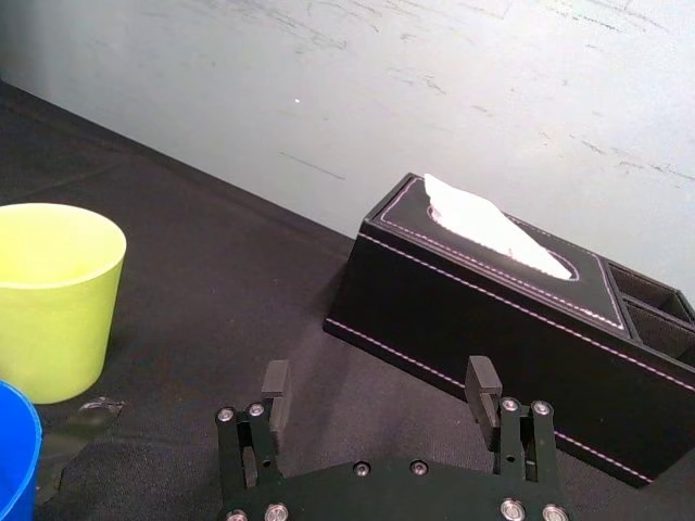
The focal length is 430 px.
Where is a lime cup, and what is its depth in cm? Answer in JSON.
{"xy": [53, 299], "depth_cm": 16.8}
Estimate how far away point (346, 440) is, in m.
0.245
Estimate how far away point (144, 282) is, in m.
0.299
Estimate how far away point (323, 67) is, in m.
0.630
